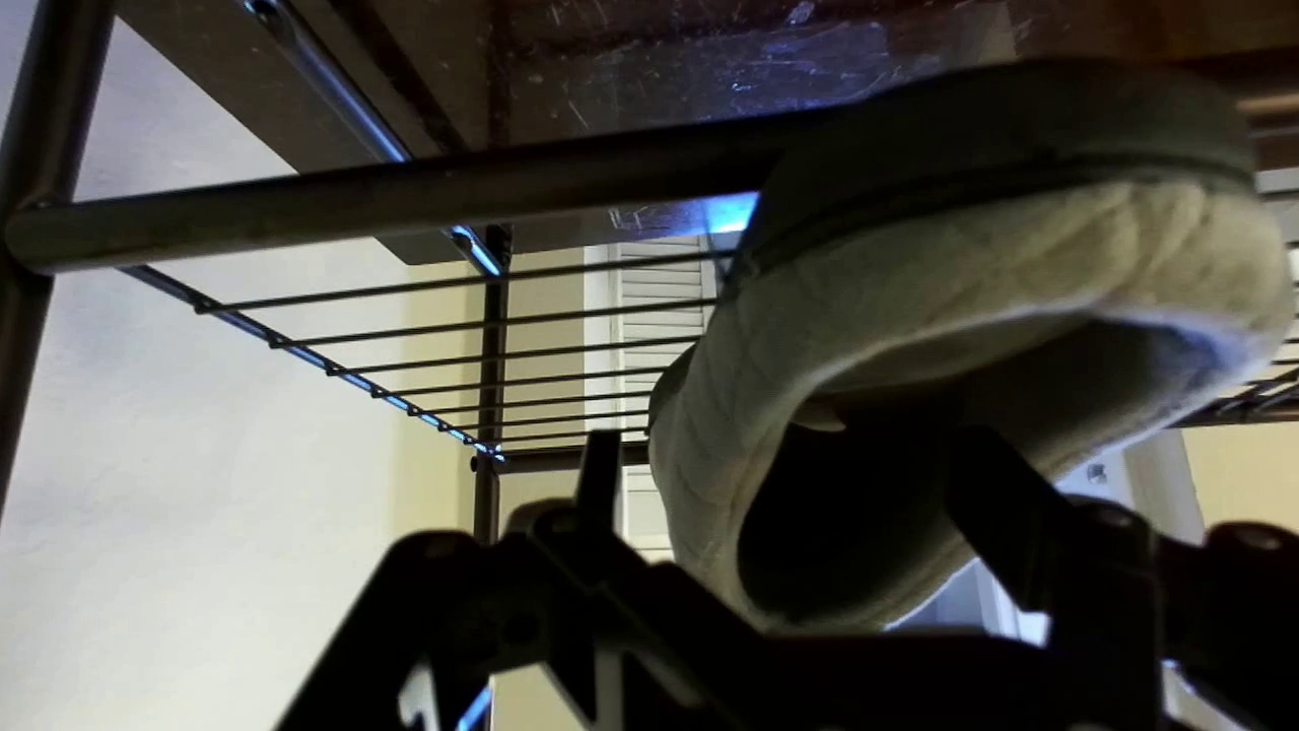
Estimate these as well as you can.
object width the grey slide	5.3 inches
depth reading for the grey slide	3.7 inches
